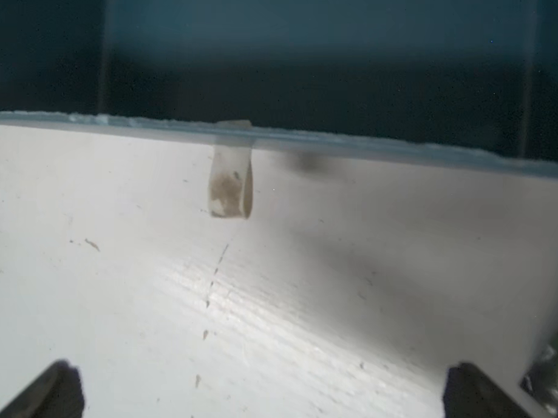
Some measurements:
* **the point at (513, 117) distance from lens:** 13cm
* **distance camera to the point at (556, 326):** 14cm
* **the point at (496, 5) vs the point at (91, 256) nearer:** the point at (496, 5)
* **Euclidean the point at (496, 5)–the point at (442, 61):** 2cm
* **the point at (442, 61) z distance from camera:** 14cm
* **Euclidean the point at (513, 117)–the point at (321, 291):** 9cm
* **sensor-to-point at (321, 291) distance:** 16cm
